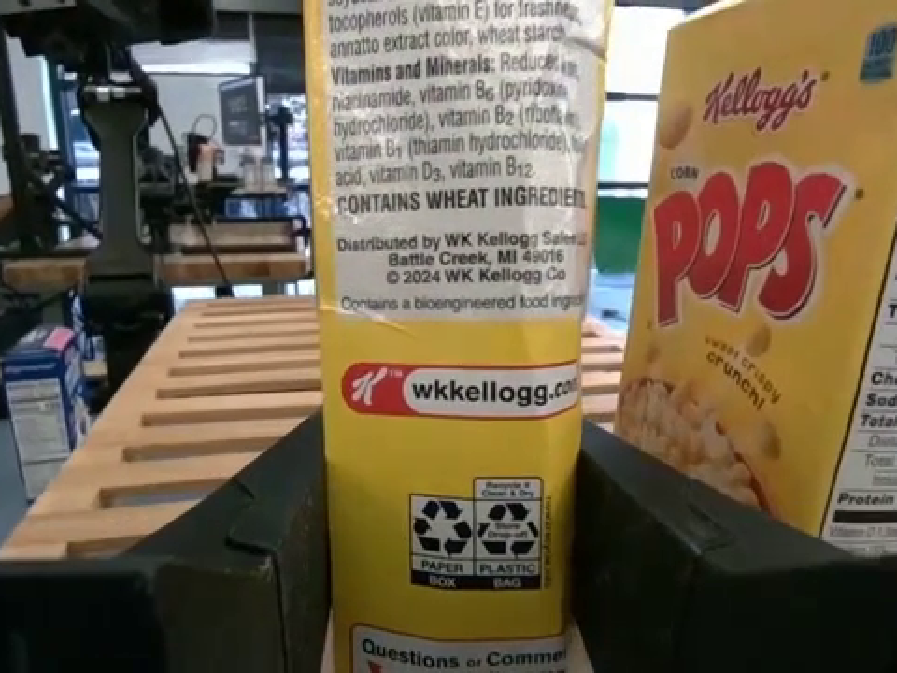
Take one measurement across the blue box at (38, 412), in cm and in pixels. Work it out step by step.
Actual span ≈ 5.8 cm
Edge pixels: (10, 417), (86, 406)
Apparent span = sqrt((86 - 10)^2 + (417 - 406)^2) = 77 px
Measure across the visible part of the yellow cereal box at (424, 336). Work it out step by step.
Actual span ≈ 3.1 cm
Edge pixels: (322, 336), (580, 336)
Apparent span = 580 - 322 = 258 px
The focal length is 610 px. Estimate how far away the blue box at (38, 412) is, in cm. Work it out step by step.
Distance = focal length * actual span / apparent span = 610 * 5.8 / 77 = 45.9 cm
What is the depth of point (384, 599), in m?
0.080
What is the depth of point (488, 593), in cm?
7.8
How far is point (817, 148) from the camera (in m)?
0.094
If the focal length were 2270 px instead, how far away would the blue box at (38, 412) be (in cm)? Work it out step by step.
Distance = focal length * actual span / apparent span = 2270 * 5.8 / 77 = 171.0 cm
